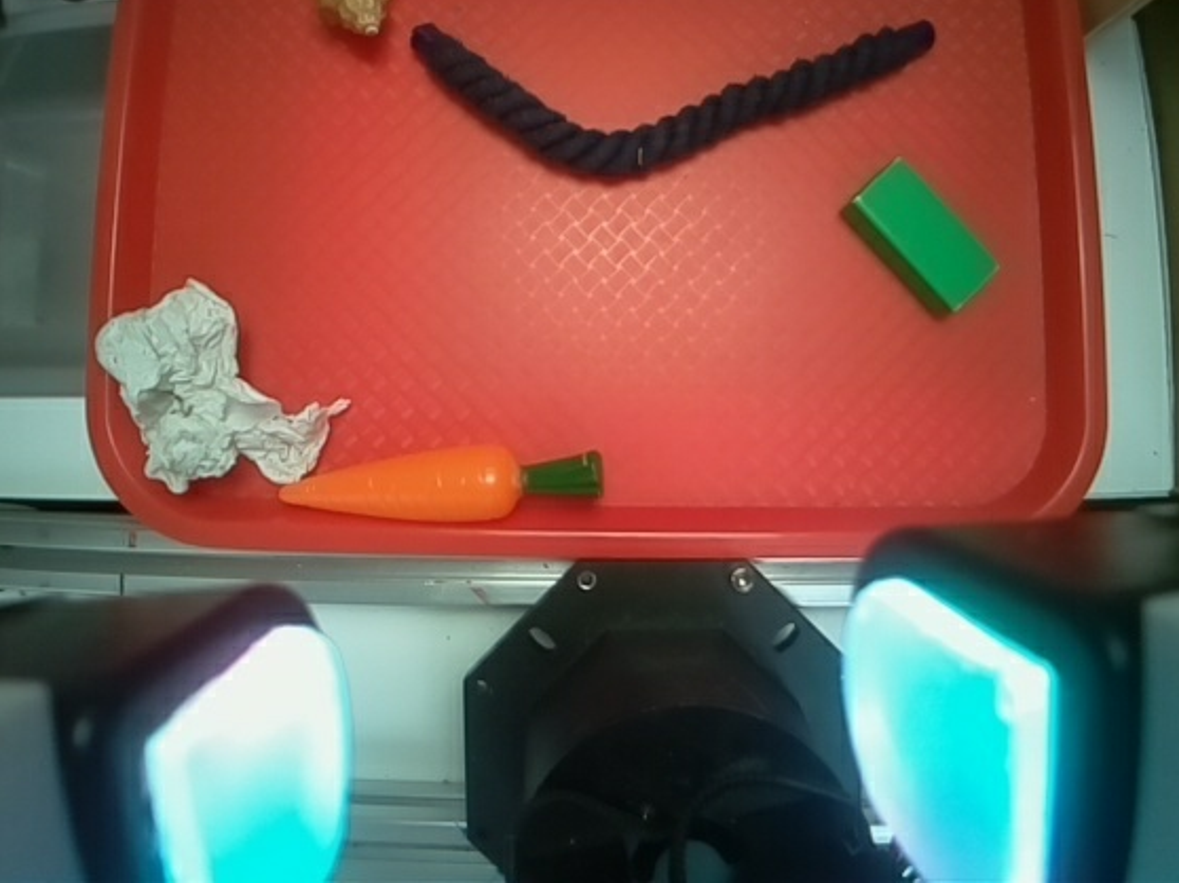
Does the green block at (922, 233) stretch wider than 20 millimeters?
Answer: Yes.
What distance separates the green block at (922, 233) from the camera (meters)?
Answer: 0.273
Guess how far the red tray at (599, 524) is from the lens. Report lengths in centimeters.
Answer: 27.1
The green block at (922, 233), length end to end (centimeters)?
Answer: 6.2
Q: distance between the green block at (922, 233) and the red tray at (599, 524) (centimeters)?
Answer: 17.2
